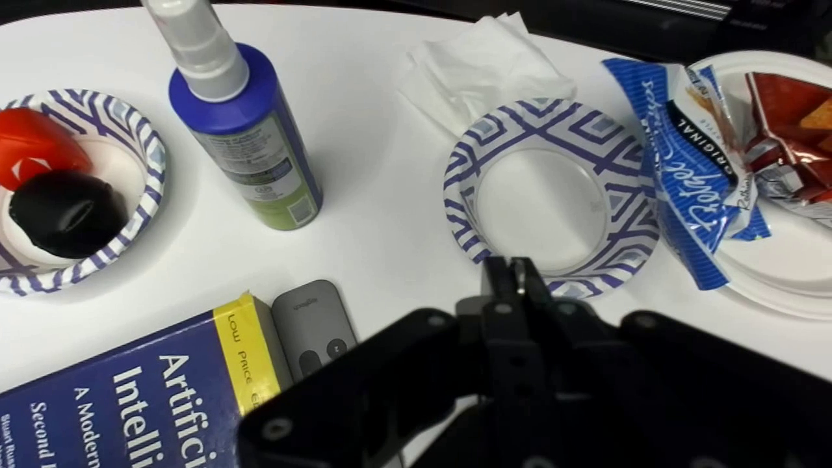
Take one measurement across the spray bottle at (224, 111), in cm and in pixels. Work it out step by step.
Physical size ≈ 4.6 cm
Edges: (188, 126), (281, 90)
Size in the image = √((281 − 188)² + (126 − 90)²) = 100 px
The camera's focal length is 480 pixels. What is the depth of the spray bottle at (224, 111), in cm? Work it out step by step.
Distance = focal length × physical size ÷ size in the image = 480 × 4.6 ÷ 100 = 22.1 cm
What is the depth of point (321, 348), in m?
0.312
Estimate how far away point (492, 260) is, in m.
0.163
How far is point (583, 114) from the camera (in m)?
0.351
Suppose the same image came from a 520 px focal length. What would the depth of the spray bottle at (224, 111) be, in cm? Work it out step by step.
Distance = focal length × physical size ÷ size in the image = 520 × 4.6 ÷ 100 = 23.9 cm
